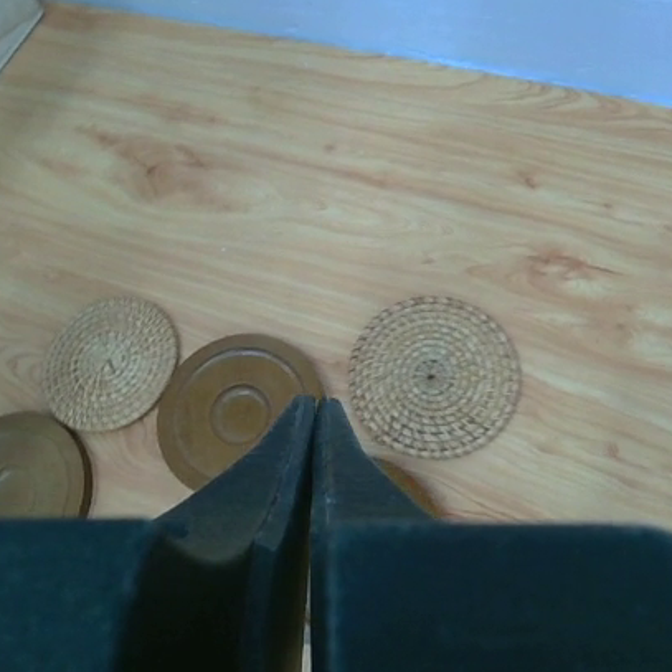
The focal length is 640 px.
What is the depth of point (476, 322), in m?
0.417
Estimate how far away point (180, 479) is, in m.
0.399
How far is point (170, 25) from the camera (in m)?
0.570
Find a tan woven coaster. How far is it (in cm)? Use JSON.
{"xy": [435, 367], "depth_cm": 40.8}
